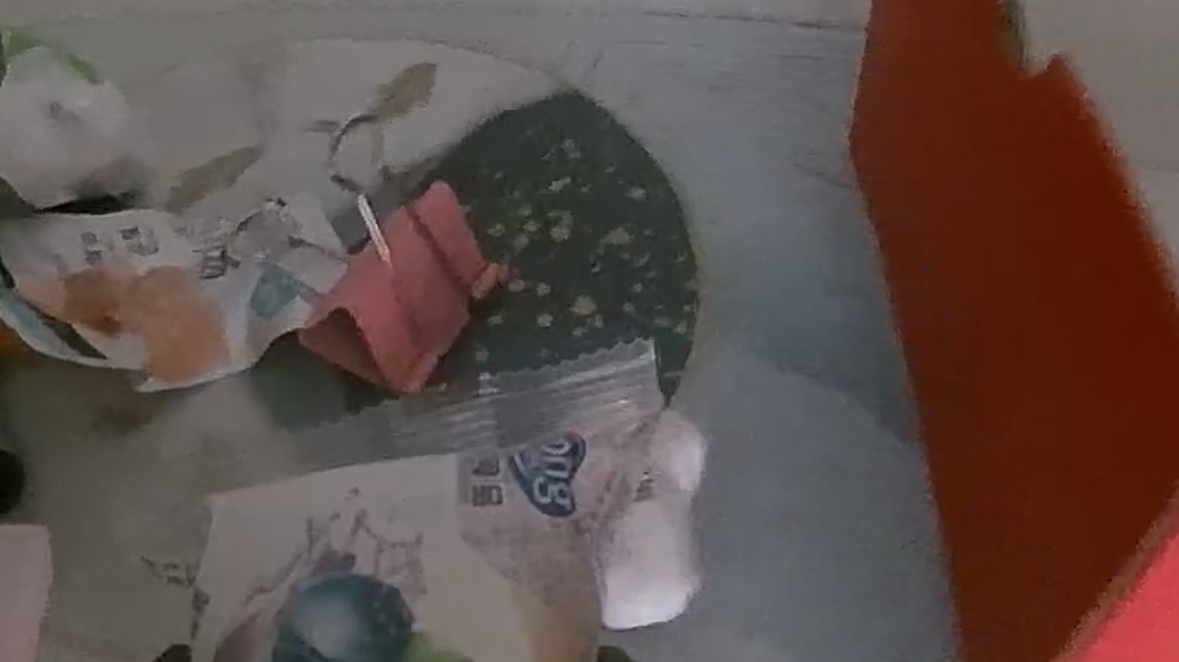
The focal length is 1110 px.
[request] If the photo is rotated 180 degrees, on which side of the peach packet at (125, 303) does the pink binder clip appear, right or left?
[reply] left
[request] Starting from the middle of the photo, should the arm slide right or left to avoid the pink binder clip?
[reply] right
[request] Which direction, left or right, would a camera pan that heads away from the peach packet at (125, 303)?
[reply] right
